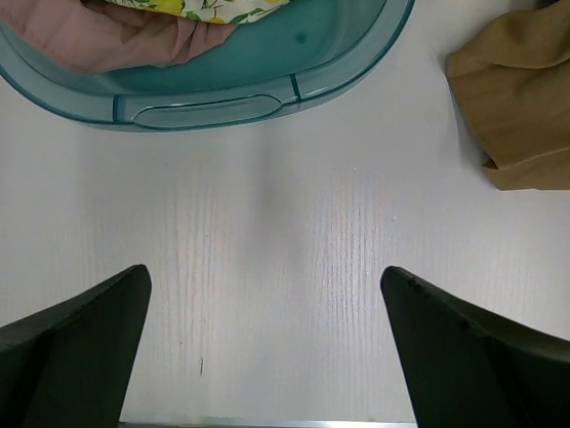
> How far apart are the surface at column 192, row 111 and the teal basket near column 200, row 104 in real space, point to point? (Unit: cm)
0.6 cm
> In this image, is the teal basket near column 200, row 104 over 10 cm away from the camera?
yes
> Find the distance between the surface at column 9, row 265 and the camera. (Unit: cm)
30.0 cm
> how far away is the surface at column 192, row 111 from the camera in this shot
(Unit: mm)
223 mm
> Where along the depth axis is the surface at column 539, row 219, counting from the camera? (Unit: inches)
12.2 in
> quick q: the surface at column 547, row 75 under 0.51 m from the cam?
yes
